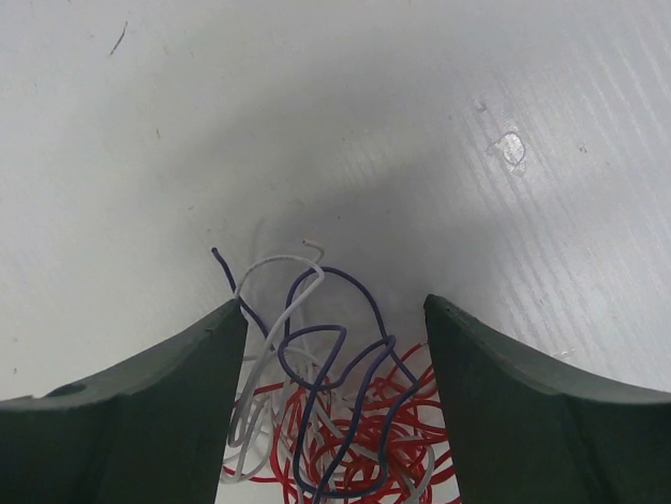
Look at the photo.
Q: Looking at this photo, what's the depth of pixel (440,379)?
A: 13.3 cm.
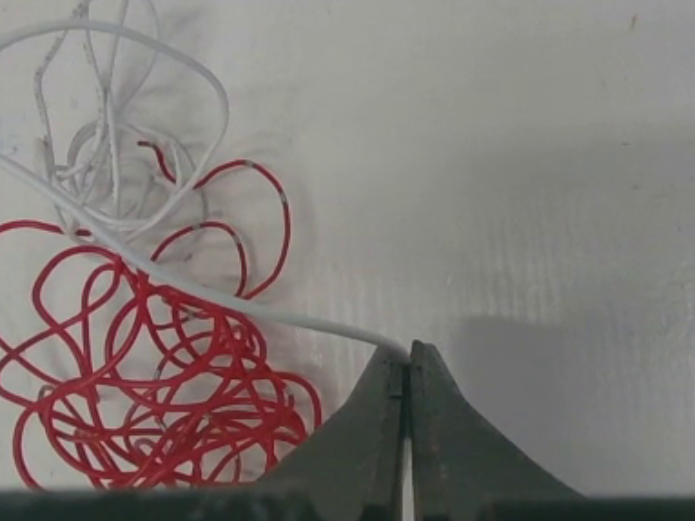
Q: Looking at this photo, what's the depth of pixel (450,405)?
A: 10.6 cm.
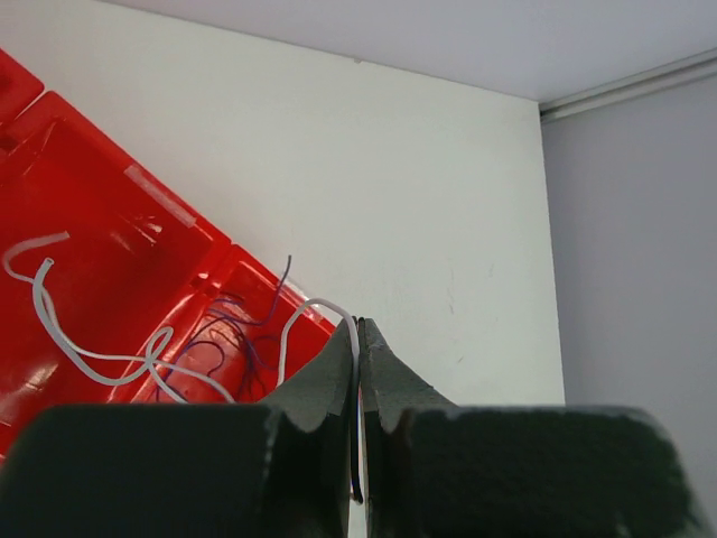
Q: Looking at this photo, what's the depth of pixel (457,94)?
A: 56.8 cm.
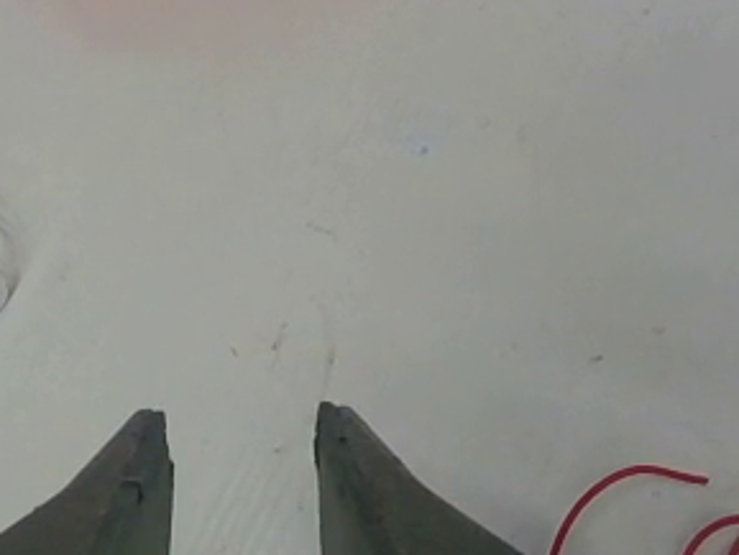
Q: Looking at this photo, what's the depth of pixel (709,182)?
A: 27.0 cm.
